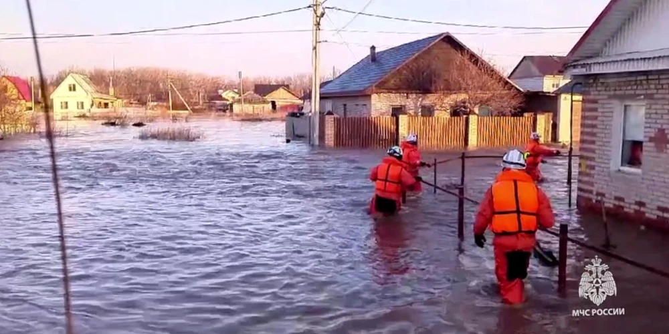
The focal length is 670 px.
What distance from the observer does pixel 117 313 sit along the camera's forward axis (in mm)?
6793

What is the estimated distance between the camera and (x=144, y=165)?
23172mm

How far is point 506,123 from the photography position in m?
31.9

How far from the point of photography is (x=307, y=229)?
11219 mm

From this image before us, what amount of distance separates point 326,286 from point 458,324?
1.86 meters

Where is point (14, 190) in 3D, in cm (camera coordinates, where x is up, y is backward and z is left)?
(-58, -1664, 798)

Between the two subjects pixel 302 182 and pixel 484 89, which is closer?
pixel 302 182

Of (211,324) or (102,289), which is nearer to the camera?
(211,324)

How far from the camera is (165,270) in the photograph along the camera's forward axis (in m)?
8.52

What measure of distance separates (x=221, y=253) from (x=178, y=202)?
5260 mm

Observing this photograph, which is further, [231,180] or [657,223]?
[231,180]

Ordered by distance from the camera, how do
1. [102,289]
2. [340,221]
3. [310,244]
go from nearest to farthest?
[102,289] → [310,244] → [340,221]

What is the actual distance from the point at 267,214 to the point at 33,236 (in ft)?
13.4

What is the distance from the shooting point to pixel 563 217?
39.2 feet

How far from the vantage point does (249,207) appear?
1366 cm

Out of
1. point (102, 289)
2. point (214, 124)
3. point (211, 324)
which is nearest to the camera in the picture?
point (211, 324)

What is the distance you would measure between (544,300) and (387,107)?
26.6 m

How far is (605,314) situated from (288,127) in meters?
31.4

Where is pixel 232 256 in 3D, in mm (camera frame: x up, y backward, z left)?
(-1246, -9250, 1413)

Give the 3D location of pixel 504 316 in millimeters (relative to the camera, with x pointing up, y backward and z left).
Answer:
(-1477, -6566, -1667)

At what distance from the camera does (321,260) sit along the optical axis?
903 centimetres

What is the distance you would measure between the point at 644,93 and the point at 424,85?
2348cm

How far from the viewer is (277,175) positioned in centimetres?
1992
